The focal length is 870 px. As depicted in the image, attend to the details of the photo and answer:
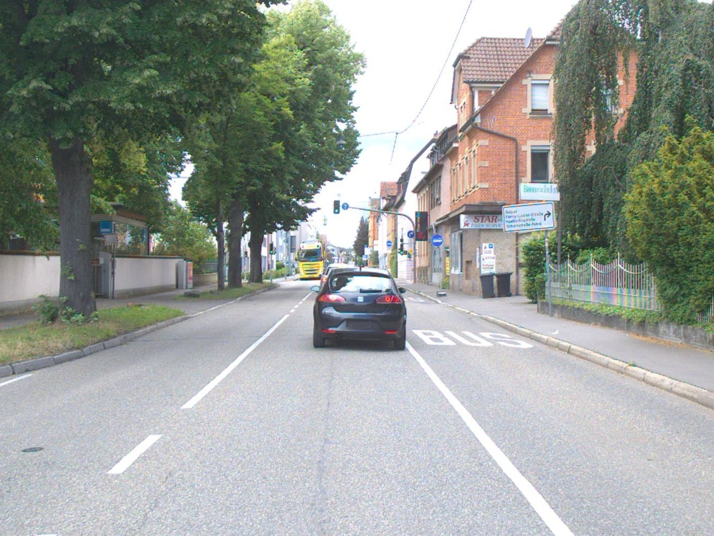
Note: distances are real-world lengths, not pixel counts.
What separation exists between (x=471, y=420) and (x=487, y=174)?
3174 centimetres

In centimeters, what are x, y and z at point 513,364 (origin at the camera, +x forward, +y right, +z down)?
(1374, 248, 146)

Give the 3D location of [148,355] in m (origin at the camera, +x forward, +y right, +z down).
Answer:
(15.52, -3.72, 1.49)

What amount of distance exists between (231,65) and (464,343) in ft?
22.8

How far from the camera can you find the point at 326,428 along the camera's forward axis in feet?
26.9

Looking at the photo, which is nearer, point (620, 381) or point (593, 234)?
point (620, 381)

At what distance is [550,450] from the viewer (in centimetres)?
737

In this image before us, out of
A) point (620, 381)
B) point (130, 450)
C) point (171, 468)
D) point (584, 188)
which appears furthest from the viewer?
point (584, 188)

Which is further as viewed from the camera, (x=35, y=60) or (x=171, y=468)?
(x=35, y=60)

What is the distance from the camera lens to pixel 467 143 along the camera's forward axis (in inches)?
1720

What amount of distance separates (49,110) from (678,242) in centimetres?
1194

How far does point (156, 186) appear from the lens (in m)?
34.0

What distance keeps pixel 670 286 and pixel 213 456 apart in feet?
37.9

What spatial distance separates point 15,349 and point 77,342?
200cm

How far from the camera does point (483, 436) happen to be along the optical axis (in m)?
7.92

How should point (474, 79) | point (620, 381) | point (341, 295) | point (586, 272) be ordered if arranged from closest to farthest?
point (620, 381) < point (341, 295) < point (586, 272) < point (474, 79)

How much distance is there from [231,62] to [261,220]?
40.1m

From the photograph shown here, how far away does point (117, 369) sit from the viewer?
13543 mm

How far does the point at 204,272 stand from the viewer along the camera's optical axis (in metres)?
62.5

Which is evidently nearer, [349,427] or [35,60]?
[349,427]

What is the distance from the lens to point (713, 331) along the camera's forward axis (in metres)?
14.8

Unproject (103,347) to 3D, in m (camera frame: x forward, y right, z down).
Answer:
(16.69, -4.86, 1.45)

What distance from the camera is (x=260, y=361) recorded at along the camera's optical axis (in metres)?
13.8
